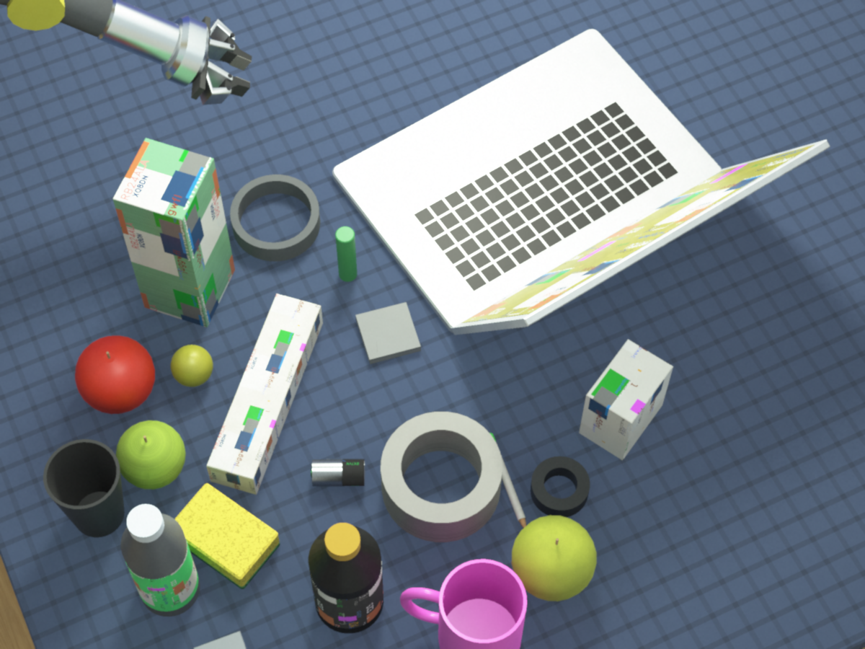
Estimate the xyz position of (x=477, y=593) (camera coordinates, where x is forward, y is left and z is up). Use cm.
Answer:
(154.7, -4.1, -24.7)

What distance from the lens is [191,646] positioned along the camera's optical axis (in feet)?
5.059

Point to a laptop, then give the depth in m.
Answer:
(542, 187), 1.774 m

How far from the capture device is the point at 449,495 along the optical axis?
5.302 feet

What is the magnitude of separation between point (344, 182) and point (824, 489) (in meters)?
0.585

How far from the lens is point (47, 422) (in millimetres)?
1651

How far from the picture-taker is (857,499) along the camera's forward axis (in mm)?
1616

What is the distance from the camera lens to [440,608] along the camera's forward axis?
4.785ft

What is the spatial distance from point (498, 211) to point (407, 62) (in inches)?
8.91

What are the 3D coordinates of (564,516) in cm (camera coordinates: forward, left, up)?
(160.3, -12.6, -18.3)

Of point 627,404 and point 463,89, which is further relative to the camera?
point 463,89

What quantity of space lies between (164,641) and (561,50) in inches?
30.66

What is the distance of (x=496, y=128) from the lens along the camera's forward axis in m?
1.810

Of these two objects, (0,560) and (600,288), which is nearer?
(600,288)

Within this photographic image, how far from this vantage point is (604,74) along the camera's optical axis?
184.6 centimetres

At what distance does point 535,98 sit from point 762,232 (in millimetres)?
285

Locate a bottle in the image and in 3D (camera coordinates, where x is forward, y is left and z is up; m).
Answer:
(159, 561), at (1.449, 0.235, -0.204)

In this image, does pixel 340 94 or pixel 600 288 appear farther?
pixel 340 94

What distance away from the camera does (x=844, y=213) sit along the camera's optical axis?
177.4 centimetres
